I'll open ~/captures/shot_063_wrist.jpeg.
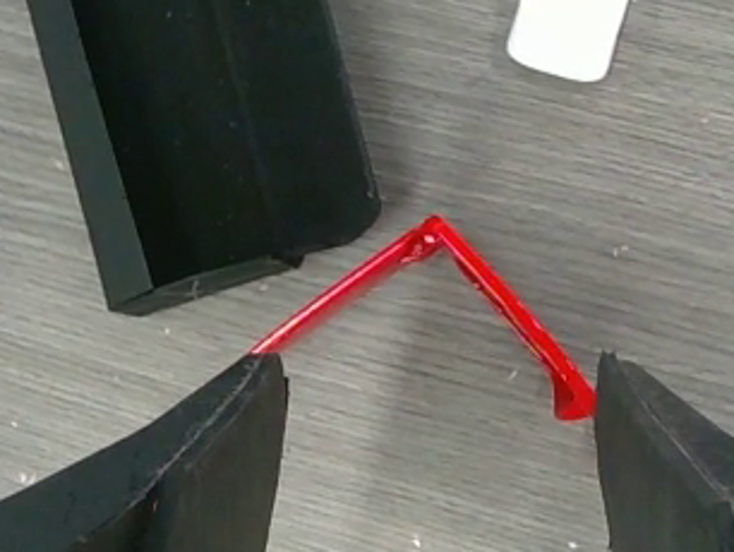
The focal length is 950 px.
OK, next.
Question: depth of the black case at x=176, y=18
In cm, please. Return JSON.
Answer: {"answer_cm": 30.0}

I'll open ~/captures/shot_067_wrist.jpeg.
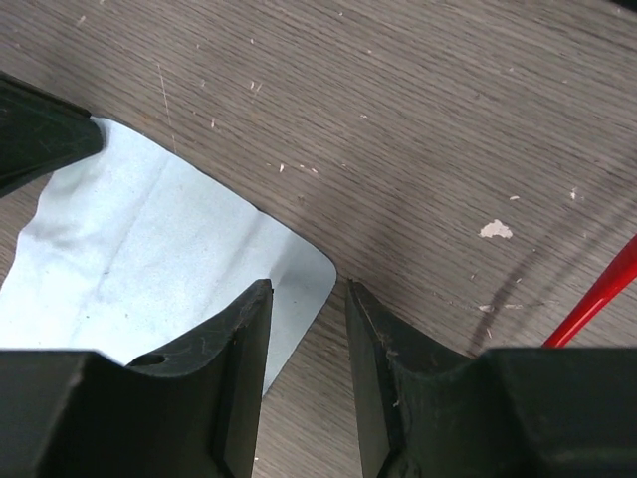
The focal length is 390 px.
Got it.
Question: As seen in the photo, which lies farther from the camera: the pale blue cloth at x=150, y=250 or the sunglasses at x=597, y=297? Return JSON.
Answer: {"answer": "pale blue cloth"}

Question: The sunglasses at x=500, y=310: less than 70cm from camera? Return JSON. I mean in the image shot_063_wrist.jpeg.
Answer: {"answer": true}

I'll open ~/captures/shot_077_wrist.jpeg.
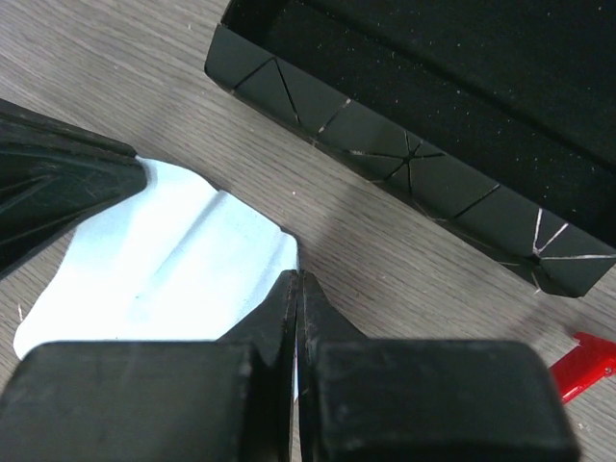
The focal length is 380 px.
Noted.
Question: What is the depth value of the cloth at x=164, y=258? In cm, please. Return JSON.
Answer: {"answer_cm": 17.8}

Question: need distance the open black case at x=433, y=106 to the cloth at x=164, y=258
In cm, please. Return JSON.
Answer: {"answer_cm": 13.7}

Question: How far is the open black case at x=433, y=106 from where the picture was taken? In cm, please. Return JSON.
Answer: {"answer_cm": 15.5}

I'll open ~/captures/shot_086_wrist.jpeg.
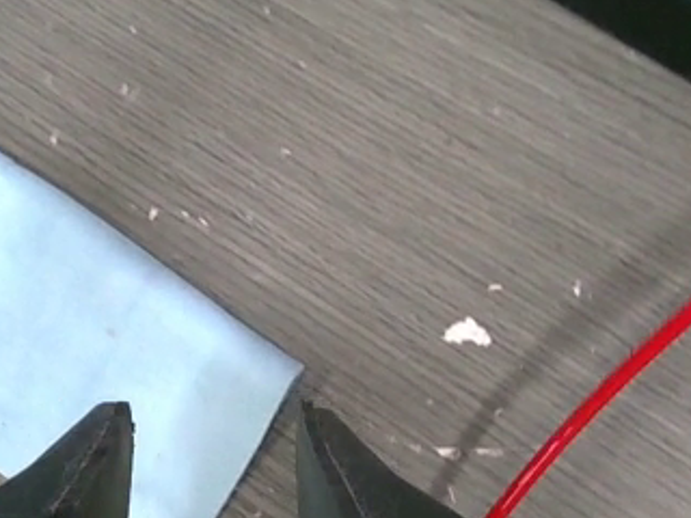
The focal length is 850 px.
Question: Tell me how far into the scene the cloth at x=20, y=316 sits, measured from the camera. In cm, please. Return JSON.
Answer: {"answer_cm": 20.7}

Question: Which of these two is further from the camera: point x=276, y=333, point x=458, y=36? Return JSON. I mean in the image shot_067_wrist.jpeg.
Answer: {"answer": "point x=276, y=333"}

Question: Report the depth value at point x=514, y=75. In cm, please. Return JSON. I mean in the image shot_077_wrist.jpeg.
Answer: {"answer_cm": 14.1}

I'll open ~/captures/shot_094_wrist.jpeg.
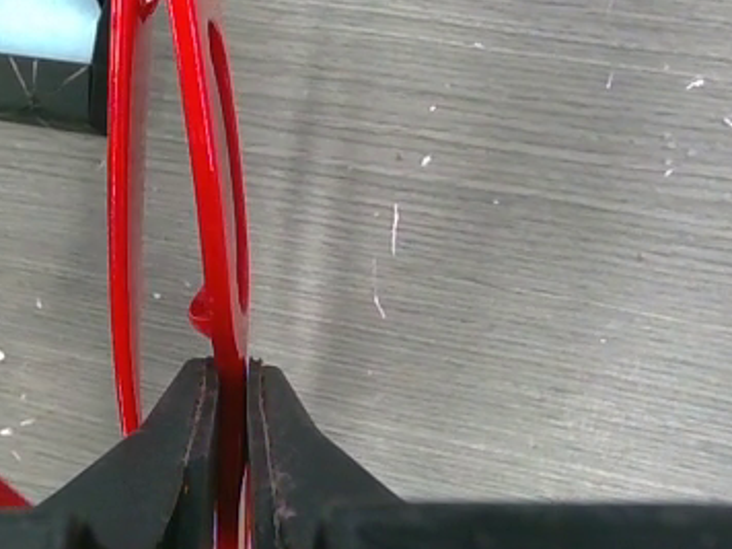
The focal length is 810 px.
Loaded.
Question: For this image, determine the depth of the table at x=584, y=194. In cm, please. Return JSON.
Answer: {"answer_cm": 27.3}

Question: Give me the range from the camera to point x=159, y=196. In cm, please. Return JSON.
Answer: {"answer_cm": 27.8}

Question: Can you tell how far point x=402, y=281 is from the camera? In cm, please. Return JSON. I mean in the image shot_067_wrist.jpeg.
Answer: {"answer_cm": 14.7}

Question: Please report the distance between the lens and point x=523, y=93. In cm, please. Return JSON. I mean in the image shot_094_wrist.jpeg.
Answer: {"answer_cm": 27.4}

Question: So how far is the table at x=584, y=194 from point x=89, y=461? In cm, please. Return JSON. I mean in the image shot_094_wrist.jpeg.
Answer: {"answer_cm": 19.2}

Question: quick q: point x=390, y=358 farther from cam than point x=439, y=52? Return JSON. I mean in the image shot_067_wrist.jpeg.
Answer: {"answer": false}

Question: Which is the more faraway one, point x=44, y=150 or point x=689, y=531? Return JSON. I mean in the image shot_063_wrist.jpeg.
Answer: {"answer": "point x=44, y=150"}

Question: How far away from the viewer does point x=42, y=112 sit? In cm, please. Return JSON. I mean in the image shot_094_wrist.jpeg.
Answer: {"answer_cm": 25.2}

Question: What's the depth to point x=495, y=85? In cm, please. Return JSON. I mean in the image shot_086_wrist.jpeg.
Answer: {"answer_cm": 21.8}

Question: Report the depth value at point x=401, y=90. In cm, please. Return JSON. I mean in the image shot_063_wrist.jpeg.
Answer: {"answer_cm": 28.9}

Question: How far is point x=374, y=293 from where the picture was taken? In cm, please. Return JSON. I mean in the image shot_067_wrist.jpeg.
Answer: {"answer_cm": 15.0}

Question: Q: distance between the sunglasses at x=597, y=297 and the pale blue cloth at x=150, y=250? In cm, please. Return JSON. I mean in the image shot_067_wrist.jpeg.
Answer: {"answer_cm": 16.2}

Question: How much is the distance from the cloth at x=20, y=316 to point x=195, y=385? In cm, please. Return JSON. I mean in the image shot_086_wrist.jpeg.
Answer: {"answer_cm": 4.9}

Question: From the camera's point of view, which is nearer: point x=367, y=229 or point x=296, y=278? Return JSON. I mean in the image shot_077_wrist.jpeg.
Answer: {"answer": "point x=296, y=278"}

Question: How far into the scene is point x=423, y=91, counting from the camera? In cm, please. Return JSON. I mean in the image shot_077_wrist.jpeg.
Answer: {"answer_cm": 15.6}

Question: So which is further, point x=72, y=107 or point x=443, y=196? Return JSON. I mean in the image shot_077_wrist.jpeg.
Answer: {"answer": "point x=72, y=107"}

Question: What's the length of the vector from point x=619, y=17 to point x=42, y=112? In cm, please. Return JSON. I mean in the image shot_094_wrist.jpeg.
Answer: {"answer_cm": 18.9}

